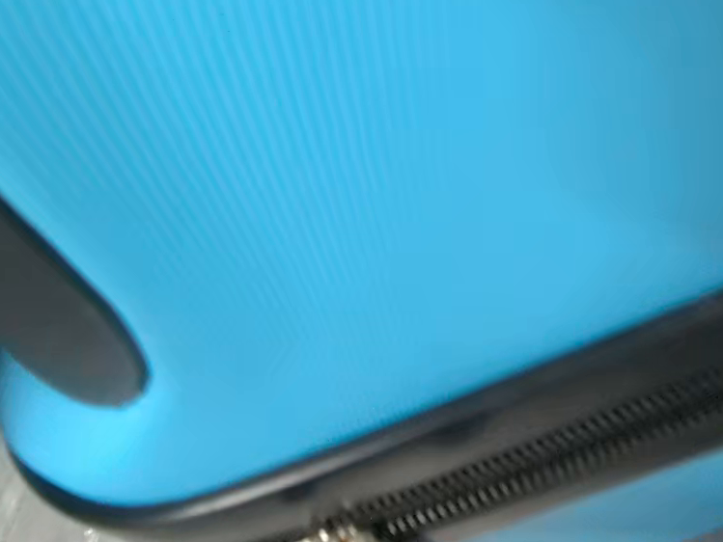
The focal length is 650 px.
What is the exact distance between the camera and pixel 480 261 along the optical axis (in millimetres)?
67

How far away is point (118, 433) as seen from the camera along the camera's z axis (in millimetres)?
86

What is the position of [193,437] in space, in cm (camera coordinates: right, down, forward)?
(-2.1, 2.0, 8.6)

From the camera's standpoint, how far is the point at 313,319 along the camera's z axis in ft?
0.235

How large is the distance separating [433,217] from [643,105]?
2.1 cm

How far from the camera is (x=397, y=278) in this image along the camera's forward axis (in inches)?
2.67

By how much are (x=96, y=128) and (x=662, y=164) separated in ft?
0.163

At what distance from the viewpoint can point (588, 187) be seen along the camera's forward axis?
0.198ft

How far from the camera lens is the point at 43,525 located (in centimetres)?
31.7

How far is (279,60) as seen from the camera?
51mm

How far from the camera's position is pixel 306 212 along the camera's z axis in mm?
61

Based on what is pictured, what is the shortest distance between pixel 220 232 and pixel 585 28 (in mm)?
36

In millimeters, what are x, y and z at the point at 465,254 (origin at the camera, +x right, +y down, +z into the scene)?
(11, -2, 66)

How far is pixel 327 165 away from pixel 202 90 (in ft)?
0.039

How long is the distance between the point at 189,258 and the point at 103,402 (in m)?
0.029

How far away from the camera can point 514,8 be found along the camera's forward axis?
1.90 inches

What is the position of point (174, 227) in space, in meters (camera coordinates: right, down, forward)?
(-0.017, -0.004, 0.062)
